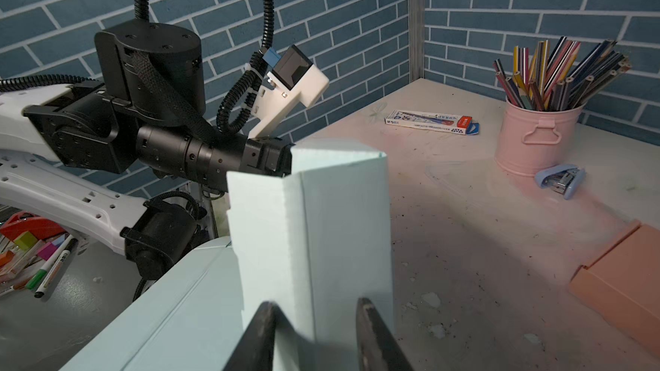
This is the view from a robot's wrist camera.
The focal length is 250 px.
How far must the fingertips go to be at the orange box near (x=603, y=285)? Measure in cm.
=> 35.2 cm
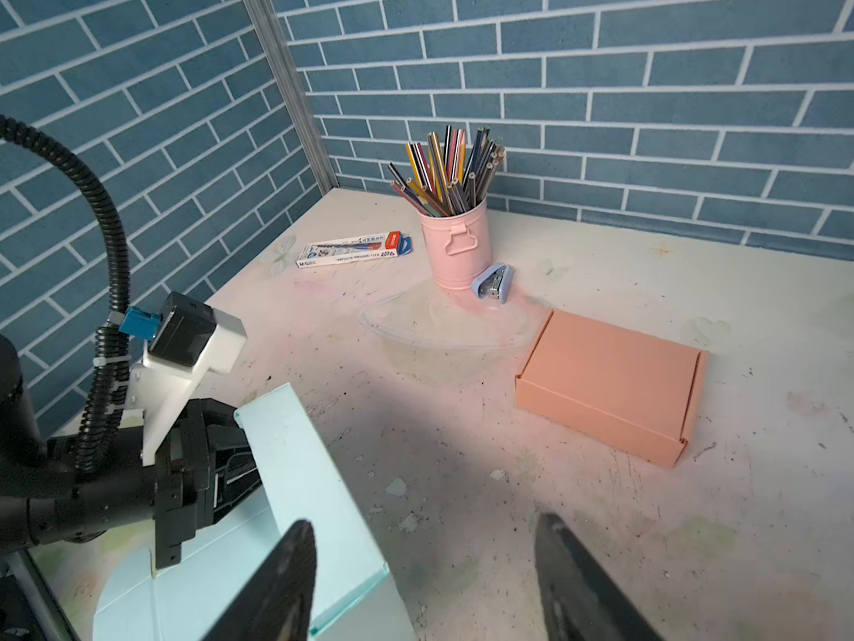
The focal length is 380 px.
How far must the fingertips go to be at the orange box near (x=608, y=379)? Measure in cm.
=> 33.1 cm
